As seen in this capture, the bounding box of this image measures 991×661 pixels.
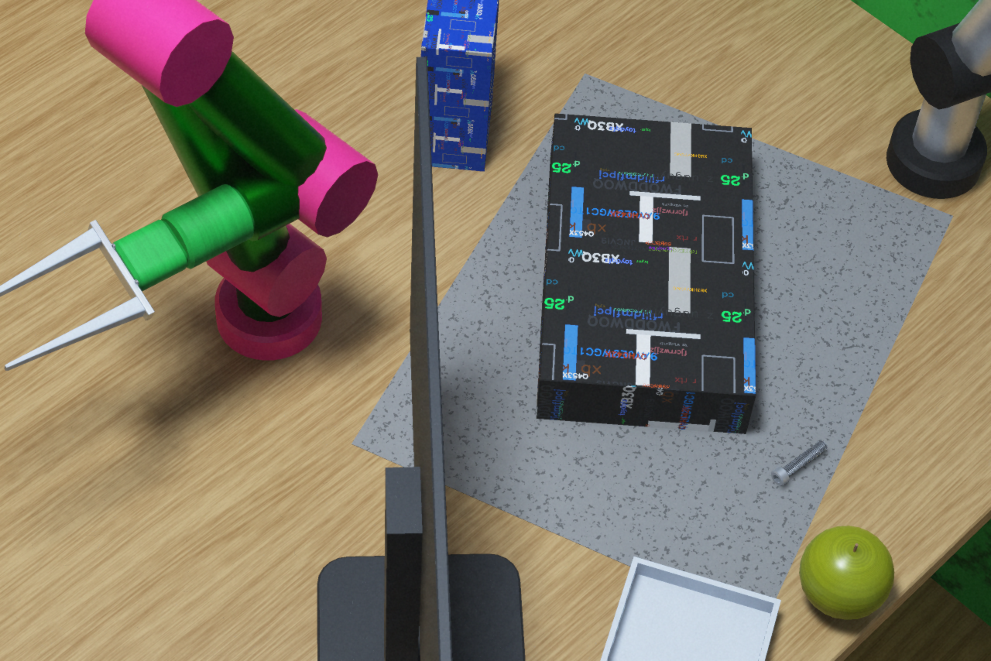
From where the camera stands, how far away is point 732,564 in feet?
6.023

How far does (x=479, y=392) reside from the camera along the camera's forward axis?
75.88 inches

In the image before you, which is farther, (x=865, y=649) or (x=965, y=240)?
(x=865, y=649)

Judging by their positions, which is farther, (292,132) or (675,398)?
(675,398)

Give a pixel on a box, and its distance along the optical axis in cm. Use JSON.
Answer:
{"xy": [648, 275], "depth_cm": 193.4}

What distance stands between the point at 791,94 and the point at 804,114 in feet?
0.096

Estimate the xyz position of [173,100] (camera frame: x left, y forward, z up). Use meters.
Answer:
(0.232, 1.557, 0.166)

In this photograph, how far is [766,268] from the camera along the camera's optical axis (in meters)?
2.024

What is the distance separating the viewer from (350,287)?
1.989 meters

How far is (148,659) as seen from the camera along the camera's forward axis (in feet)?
5.772

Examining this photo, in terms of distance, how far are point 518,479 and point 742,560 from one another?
0.675ft

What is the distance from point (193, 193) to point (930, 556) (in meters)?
0.761

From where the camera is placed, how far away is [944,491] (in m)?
1.889

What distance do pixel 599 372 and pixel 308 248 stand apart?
0.273 m

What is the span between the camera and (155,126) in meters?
2.092

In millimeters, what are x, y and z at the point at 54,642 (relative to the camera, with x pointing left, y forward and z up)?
(361, 1765, -255)

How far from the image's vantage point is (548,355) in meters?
1.878

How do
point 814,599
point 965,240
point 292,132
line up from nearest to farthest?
point 292,132 → point 814,599 → point 965,240
